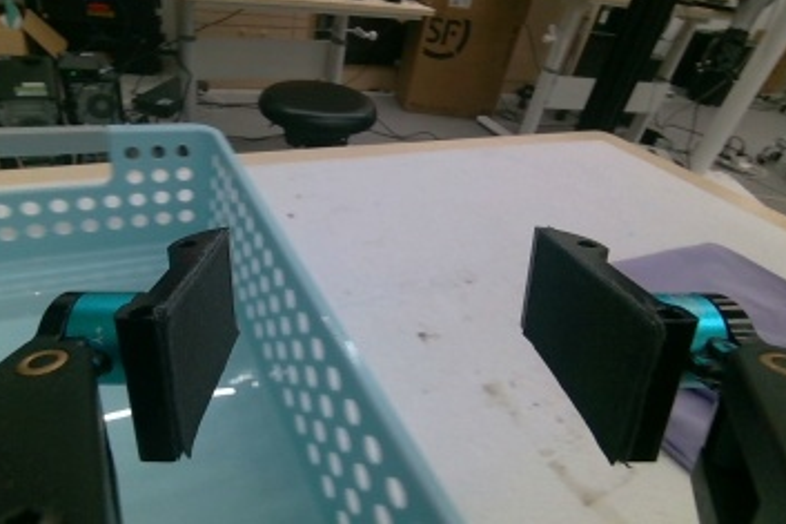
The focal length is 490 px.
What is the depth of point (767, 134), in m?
3.110
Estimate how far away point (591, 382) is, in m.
0.084
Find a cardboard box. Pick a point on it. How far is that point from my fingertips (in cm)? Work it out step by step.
Where the fingertips would meet: at (379, 287), depth ~ 11.4 cm
Cardboard box: at (457, 45), depth ~ 253.5 cm
Forward = object depth - fingertip depth = 253.5 - 11.4 = 242.1 cm
Right of the fingertips ~ 61.6 cm
Down from the fingertips ~ -111.3 cm
Straight-line distance = sqrt(forward**2 + right**2 + down**2) = sqrt(242.1**2 + 61.6**2 + (-111.3)**2) = 273.5 cm
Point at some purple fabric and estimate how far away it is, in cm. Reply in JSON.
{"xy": [704, 268], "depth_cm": 39.3}
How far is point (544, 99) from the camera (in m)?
2.308
